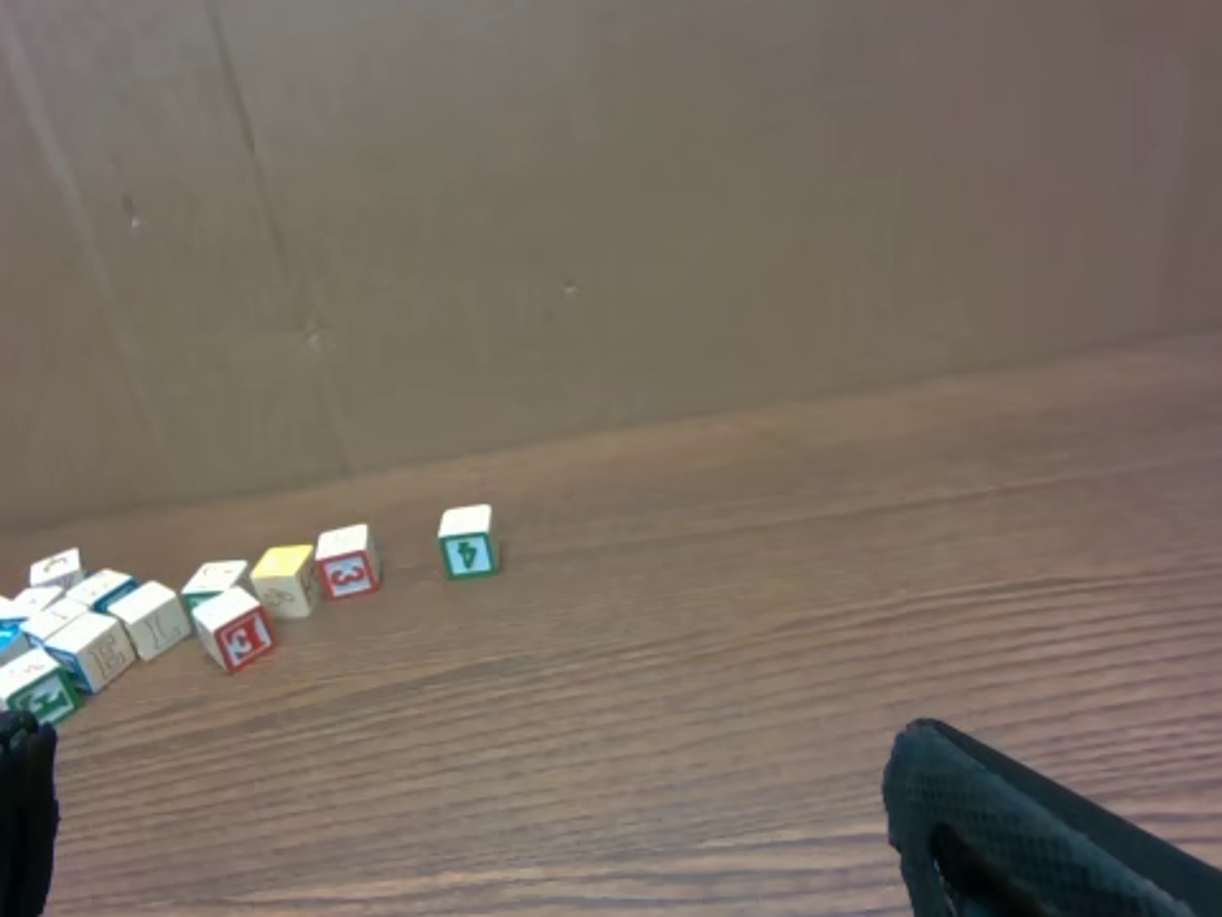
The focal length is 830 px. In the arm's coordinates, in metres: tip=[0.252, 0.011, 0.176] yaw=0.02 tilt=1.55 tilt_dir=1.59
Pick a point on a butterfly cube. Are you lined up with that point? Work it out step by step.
Butterfly cube: pixel (230, 620)
Where the gripper would land, going straight down: below the image
Offset right in the image ≈ -0.175 m
Offset up in the image ≈ 0.287 m
Image right, in the arm's axes = (cos(yaw), sin(yaw)) = (cos(0.02), sin(0.02)) = (1.000, 0.020)
Image up, in the arm's axes = (-sin(yaw), cos(yaw)) = (-0.020, 1.000)
Move = offset right * image right + offset up * image up = -0.175 * (1.000, 0.020) + 0.287 * (-0.020, 1.000) = (-0.181, 0.283) m
New position = tip + move = (0.252, 0.011) + (-0.181, 0.283) = (0.071, 0.294) m
Distance to move = sqrt((-0.181)^2 + 0.283^2) = 0.336 m
Lined up (within 0.02 m)? 0.336 >= 0.02, so no
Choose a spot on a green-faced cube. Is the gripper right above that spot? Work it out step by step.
Green-faced cube: pixel (467, 546)
Where the gripper would land, going straight down: below the image
Offset right in the image ≈ -0.050 m
Offset up in the image ≈ 0.336 m
Image right, in the arm's axes = (cos(yaw), sin(yaw)) = (cos(0.02), sin(0.02)) = (1.000, 0.020)
Image up, in the arm's axes = (-sin(yaw), cos(yaw)) = (-0.020, 1.000)
Move = offset right * image right + offset up * image up = -0.050 * (1.000, 0.020) + 0.336 * (-0.020, 1.000) = (-0.057, 0.335) m
New position = tip + move = (0.252, 0.011) + (-0.057, 0.335) = (0.195, 0.346) m
Distance to move = sqrt((-0.057)^2 + 0.335^2) = 0.340 m
Lined up (within 0.02 m)? 0.340 >= 0.02, so no
